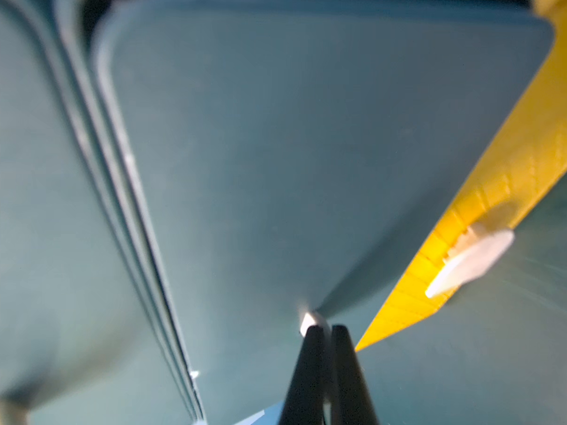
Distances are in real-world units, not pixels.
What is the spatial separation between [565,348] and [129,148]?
0.579 ft

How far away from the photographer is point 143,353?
9.1 centimetres

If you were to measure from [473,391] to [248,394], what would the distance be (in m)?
0.139

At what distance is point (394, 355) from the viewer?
260mm

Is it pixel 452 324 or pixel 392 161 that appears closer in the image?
pixel 392 161

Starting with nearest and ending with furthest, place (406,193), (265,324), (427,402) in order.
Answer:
1. (406,193)
2. (265,324)
3. (427,402)

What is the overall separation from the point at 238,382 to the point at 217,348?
0.033 meters

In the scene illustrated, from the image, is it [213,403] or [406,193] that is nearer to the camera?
[406,193]

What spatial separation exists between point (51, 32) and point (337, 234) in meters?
0.060

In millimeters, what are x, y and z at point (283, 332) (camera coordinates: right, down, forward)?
(1, 34, 102)

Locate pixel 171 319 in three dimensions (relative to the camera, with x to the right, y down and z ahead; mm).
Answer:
(-27, 23, 83)

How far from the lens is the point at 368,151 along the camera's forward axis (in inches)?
2.28

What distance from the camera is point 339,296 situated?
0.323ft

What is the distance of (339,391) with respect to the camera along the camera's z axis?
0.078 metres

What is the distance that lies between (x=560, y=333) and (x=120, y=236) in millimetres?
170

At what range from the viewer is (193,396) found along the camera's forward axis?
0.412 feet

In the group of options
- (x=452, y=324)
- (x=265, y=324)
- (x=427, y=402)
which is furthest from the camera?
(x=427, y=402)

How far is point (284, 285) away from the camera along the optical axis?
8.3 cm

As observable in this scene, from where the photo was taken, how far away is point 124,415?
0.118 m

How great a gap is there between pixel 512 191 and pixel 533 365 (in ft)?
0.309

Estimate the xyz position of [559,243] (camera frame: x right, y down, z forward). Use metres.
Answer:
(0.115, 0.012, 0.122)

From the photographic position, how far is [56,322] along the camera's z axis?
2.80 inches
